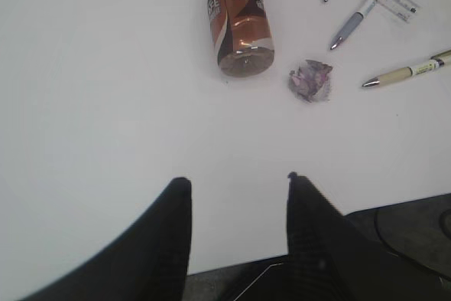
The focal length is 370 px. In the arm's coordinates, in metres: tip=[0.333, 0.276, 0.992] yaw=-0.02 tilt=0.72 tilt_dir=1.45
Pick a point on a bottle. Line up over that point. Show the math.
Bottle: at (241, 32)
Spot straight below the gripper: (211, 228)
Gap right in the picture ≈ 0.020 m
Gap up in the picture ≈ 0.168 m
Picture right, in the arm's axes = (cos(yaw), sin(yaw)) = (cos(-0.02), sin(-0.02)) = (1.000, -0.020)
Picture up, in the arm's axes = (-sin(yaw), cos(yaw)) = (0.020, 1.000)
Move = gap right × picture right + gap up × picture up = 0.020 × (1.000, -0.020) + 0.168 × (0.020, 1.000) = (0.023, 0.168) m
Goal = tip + move = (0.333, 0.276) + (0.023, 0.168) = (0.356, 0.444) m
Length of the move = √(0.023² + 0.168²) = 0.170 m
Lined up before the move (within 0.02 m)? 0.170 ≥ 0.02, so no
